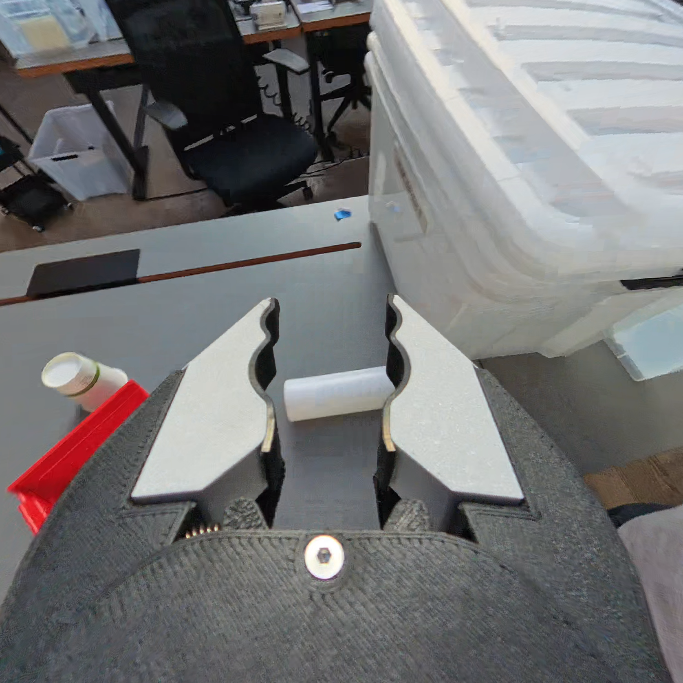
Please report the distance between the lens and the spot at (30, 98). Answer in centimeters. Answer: 265.7 cm
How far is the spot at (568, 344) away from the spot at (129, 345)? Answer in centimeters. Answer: 85.0 cm
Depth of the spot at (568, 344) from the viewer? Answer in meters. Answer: 0.596 m
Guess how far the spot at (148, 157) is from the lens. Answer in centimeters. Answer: 220.3 cm
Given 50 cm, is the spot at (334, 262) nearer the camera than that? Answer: no
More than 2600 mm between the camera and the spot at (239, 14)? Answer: no
